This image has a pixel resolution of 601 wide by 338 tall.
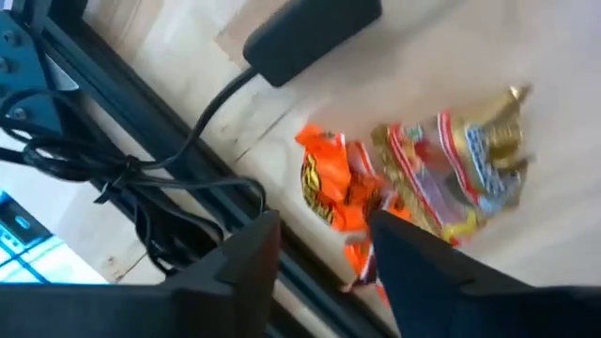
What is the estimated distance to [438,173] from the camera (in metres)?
0.146

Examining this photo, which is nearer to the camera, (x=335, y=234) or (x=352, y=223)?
(x=352, y=223)

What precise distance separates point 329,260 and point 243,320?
0.460 ft

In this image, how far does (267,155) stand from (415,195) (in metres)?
0.084

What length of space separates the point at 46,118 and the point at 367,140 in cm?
18.8

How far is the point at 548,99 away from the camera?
12.8 centimetres

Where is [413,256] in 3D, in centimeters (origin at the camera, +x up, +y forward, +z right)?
(-2.1, 7.5, 2.7)

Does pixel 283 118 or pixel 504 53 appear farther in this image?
pixel 283 118

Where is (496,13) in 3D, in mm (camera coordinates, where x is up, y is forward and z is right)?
(64, 122, 78)

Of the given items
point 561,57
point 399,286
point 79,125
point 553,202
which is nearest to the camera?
point 399,286

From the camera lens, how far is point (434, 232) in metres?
0.157

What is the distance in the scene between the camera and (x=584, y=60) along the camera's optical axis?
120 mm

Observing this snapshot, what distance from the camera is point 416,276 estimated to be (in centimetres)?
7.4

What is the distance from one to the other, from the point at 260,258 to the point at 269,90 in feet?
0.359

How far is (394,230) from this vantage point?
3.42 inches

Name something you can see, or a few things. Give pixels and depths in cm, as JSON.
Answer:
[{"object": "crinkled gold-red wrapped candy", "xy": [454, 169], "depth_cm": 14.2}, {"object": "orange-wrapped candy", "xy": [331, 180], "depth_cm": 14.8}]

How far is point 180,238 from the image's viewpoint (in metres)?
0.191

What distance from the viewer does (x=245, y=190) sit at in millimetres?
180
